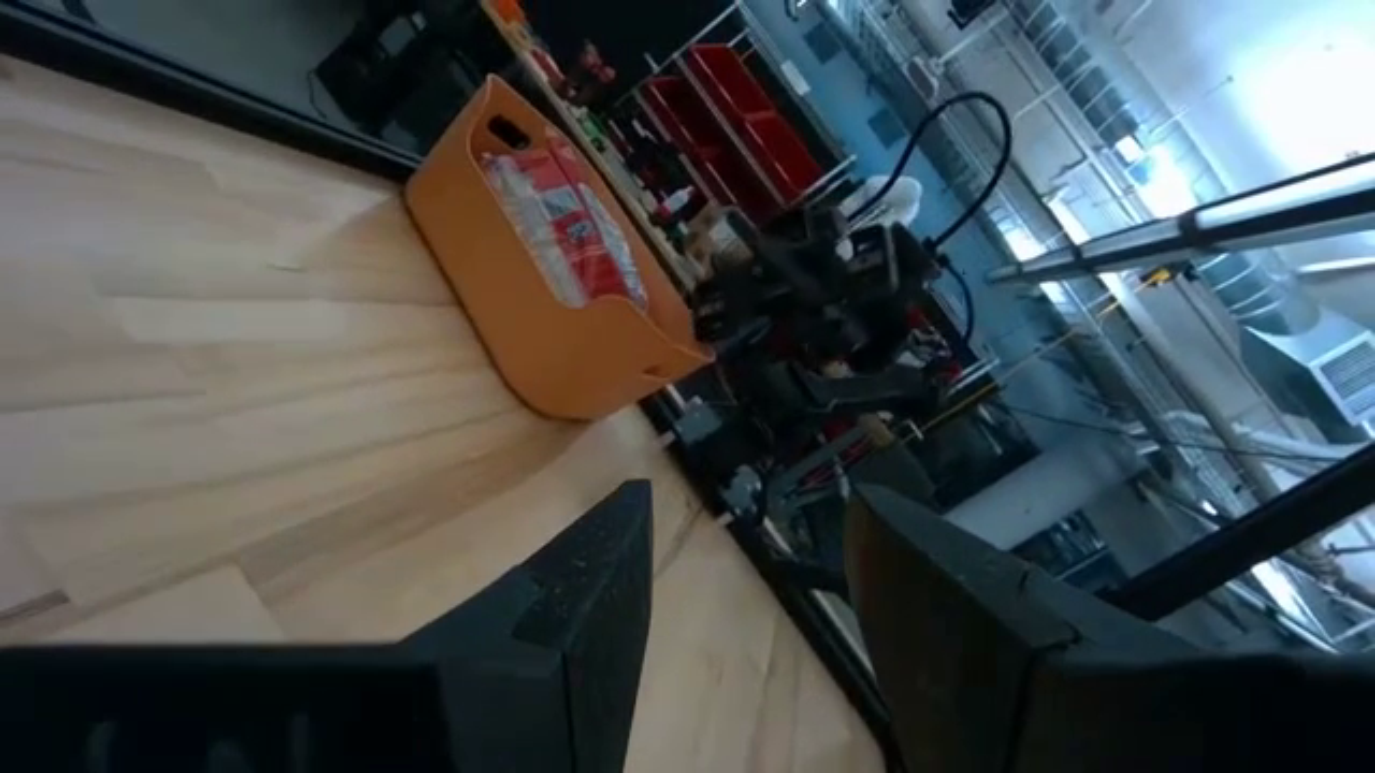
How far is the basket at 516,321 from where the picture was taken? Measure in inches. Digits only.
20.5
